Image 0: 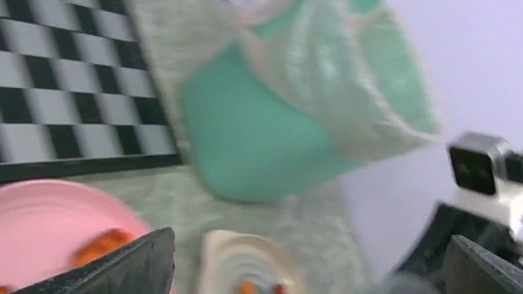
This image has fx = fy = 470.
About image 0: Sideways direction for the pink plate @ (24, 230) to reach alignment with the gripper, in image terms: right.
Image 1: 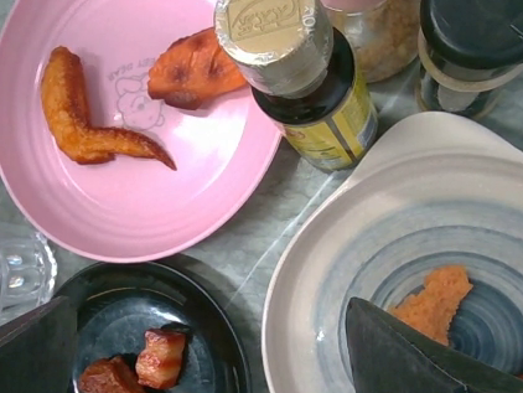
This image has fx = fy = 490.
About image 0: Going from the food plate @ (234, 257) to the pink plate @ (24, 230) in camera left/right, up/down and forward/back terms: 139 mm left, 51 mm up and 187 mm back.
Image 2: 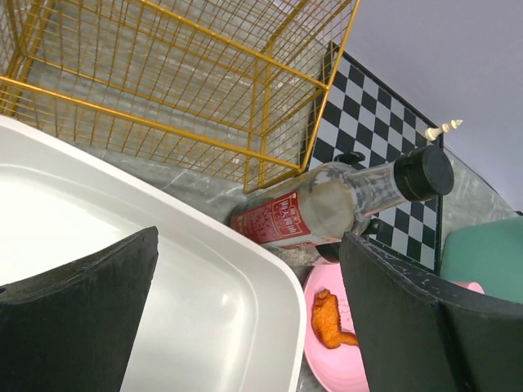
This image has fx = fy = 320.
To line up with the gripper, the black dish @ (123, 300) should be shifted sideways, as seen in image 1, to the right.
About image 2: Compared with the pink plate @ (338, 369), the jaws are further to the left in the image.
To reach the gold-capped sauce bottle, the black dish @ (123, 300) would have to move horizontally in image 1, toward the right.
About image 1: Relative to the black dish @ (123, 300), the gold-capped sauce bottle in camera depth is closer.
